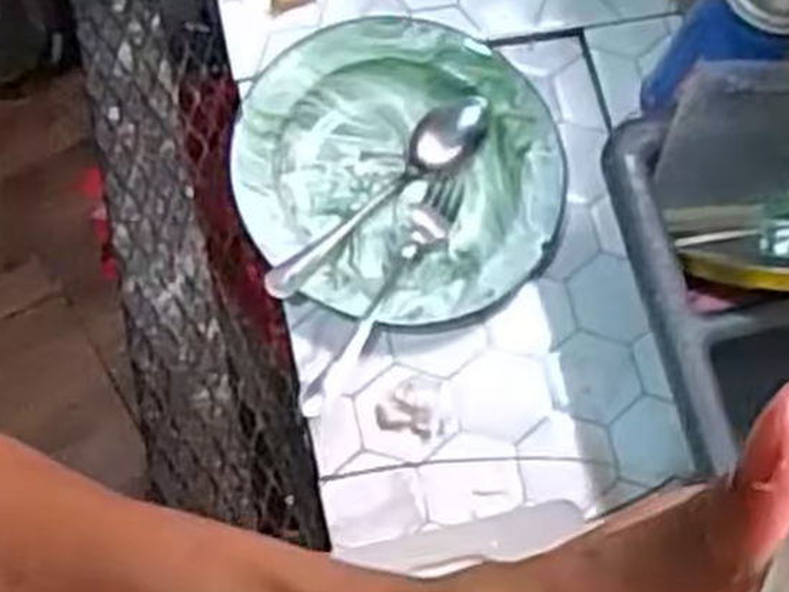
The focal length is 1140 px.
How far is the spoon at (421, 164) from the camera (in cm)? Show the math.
Edges: (282, 300), (484, 98)
Real size parallel to the image plane ≈ 18.5 cm
Apparent size = √((484 - 282)² + (300 - 98)²) = 286 px
Distance from the camera = focal length · real size / apparent size = 1140 · 18.5 / 286 = 73.7 cm
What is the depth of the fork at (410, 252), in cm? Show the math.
Edges: (457, 171), (317, 416)
Real size parallel to the image plane ≈ 18.1 cm
Apparent size = √((457 - 317)² + (416 - 171)²) = 282 px
Distance from the camera = focal length · real size / apparent size = 1140 · 18.1 / 282 = 73.2 cm
